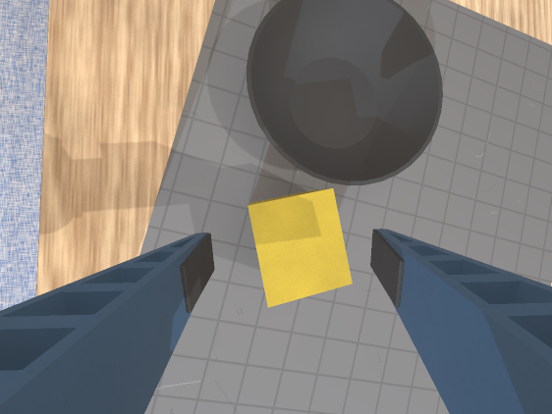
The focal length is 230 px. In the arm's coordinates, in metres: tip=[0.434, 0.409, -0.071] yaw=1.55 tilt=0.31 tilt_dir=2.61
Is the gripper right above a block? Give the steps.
Block: at (300, 245)
Spot straight below the gripper: (285, 240)
Error right in the picture ≈ 0.007 m
Error up in the picture ≈ -0.004 m
Picture right, in the arm's axes = (cos(yaw), sin(yaw)) = (cos(1.55), sin(1.55)) = (0.021, 1.000)
Picture up, in the arm's axes = (-sin(yaw), cos(yaw)) = (-1.000, 0.021)
Move = error right × picture right + error up × picture up = 0.007 × (0.021, 1.000) + (-0.004) × (-1.000, 0.021) = (0.004, 0.007) m
New position = tip + move = (0.434, 0.409) + (0.004, 0.007) = (0.438, 0.416) m
Length of the move = √(0.004² + 0.007²) = 0.008 m
Lined up (within 0.02 m)? 0.008 < 0.02, so yes
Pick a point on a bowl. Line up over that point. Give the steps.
Bowl: at (344, 83)
Spot straight below the gripper: (285, 240)
Error right in the picture ≈ 0.060 m
Error up in the picture ≈ 0.117 m
Picture right, in the arm's axes = (cos(yaw), sin(yaw)) = (cos(1.55), sin(1.55)) = (0.021, 1.000)
Picture up, in the arm's axes = (-sin(yaw), cos(yaw)) = (-1.000, 0.021)
Move = error right × picture right + error up × picture up = 0.060 × (0.021, 1.000) + 0.117 × (-1.000, 0.021) = (-0.116, 0.062) m
New position = tip + move = (0.434, 0.409) + (-0.116, 0.062) = (0.318, 0.471) m
Length of the move = √((-0.116)² + 0.062²) = 0.132 m
Lined up already (within 0.02 m)? 0.132 ≥ 0.02, so no
